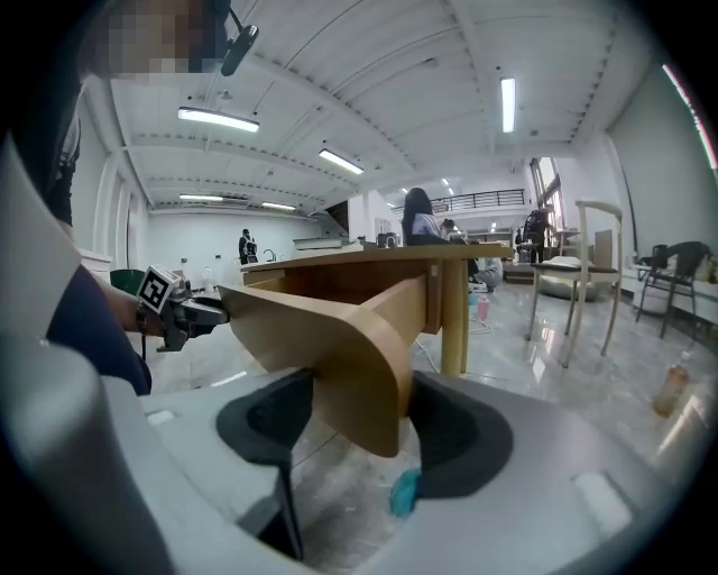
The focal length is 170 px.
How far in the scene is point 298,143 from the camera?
2.63m

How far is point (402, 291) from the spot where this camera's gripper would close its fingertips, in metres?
0.09

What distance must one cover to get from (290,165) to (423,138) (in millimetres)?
2936

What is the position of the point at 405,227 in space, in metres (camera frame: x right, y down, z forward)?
(0.431, -0.565, 1.540)

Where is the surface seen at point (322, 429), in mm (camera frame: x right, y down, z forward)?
(-106, 399, 384)

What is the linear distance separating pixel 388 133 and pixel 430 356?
371.7 centimetres

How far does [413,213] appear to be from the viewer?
4.792 ft

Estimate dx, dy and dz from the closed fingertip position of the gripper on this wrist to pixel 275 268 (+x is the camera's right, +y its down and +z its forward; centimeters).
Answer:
(-21.4, -9.9, 30.6)

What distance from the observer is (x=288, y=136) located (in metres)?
2.38

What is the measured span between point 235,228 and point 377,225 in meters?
4.92

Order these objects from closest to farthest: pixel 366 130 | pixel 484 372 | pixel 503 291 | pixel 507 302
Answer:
1. pixel 484 372
2. pixel 507 302
3. pixel 503 291
4. pixel 366 130

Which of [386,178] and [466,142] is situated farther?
[386,178]

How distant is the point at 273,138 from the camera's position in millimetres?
2350

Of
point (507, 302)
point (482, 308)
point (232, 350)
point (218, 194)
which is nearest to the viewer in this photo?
point (232, 350)

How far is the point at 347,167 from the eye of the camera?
10.750 feet

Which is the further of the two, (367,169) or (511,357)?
(367,169)

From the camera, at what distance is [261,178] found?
11.951 feet

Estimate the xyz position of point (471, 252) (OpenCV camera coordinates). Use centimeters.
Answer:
(13.8, -4.3, 18.5)

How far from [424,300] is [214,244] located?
20.764ft

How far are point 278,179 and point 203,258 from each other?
10.957 feet

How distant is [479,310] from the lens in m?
1.10

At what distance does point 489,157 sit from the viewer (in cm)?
263.1

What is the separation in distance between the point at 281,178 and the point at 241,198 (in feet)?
5.45

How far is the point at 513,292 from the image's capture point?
183.0 centimetres

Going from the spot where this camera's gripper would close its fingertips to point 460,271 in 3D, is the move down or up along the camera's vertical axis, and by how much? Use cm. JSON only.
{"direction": "up", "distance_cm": 7.7}

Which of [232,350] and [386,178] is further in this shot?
[386,178]

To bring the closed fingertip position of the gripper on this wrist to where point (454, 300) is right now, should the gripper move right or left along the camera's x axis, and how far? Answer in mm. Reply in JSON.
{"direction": "right", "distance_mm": 155}
